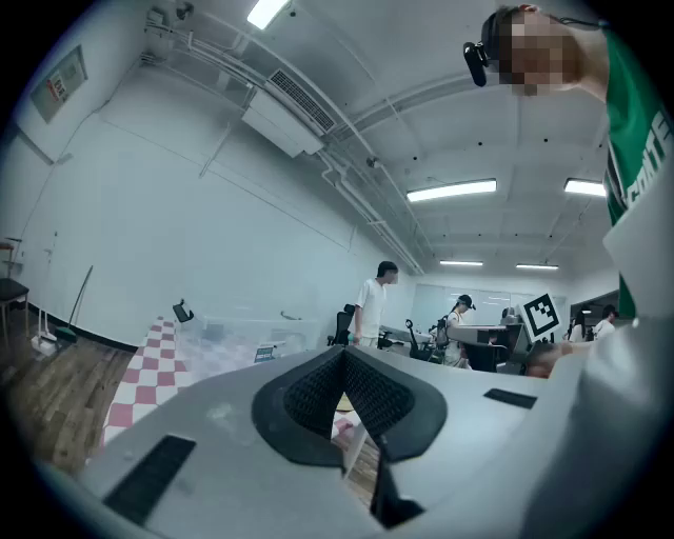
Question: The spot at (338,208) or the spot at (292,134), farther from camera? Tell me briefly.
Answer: The spot at (338,208) is deeper.

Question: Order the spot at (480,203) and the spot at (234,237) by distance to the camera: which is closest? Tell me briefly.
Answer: the spot at (234,237)

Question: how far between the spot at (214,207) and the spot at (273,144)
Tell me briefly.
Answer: Estimated: 1.24 m.

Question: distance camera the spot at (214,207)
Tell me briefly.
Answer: 1.42 m from the camera.

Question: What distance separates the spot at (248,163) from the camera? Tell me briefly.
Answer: Roughly 1.63 m from the viewpoint.

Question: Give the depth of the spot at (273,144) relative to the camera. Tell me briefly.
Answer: The camera is 1.82 m from the spot at (273,144).

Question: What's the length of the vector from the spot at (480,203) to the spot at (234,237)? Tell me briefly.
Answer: Approximately 4.45 m.

